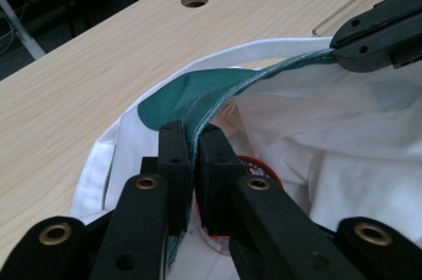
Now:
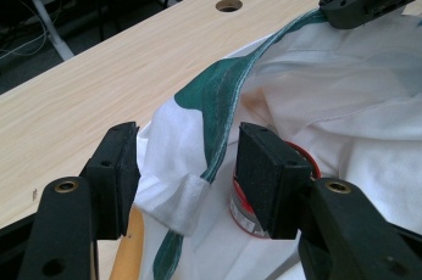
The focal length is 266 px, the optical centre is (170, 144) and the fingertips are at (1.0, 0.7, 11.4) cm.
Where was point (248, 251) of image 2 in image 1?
[217, 271]
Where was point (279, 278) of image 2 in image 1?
out of view
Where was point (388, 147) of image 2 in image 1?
[358, 161]
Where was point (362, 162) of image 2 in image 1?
[333, 175]
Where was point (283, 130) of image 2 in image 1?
[256, 141]
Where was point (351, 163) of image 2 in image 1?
[322, 175]
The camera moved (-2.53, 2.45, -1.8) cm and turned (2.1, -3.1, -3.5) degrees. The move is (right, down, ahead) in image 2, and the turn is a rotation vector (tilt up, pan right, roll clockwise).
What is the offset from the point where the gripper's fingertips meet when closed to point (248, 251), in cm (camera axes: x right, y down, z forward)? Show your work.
In image 1: (217, 271)
Lens distortion: small
With the camera's turn undone = (217, 271) rotated by (-2.1, 3.1, 3.5) degrees = (225, 288)
Disparity in y = 288 - 251 = 37 px
Pixels from centre = 288 - 144 = 144 px
Depth = (focal length * move down - pixels from centre * move ahead) / disparity = (266 * 2.45 - 144 * (-1.8)) / 37 = (651.7 - (-259.2)) / 37 = 910.9 / 37 = 24.6 cm
Right of the camera = (x - centre x) * depth / focal length = (248 - 170) * 24.6 / 266 = 7.2 cm
Down from the camera = (y - centre y) * depth / focal length = (251 - 144) * 24.6 / 266 = 9.9 cm
Offset = (right, down, depth) - fingertips = (7.2, 9.9, 24.6) - (1.0, 0.7, 11.4) = (6.2, 9.2, 13.2) cm
Between the fingers? no
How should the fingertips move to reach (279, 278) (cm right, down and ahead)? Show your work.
In image 1: out of view, so can't triangulate
Depth: about 21.8 cm
Right of the camera = (x - centre x) * depth / focal length = (279 - 170) * 21.8 / 266 = 8.9 cm
Down from the camera = (y - centre y) * depth / focal length = (278 - 144) * 21.8 / 266 = 11.0 cm
Offset = (right, down, depth) - fingertips = (8.9, 11.0, 21.8) - (1.0, 0.7, 11.4) = (7.9, 10.3, 10.4) cm
Between the fingers? no
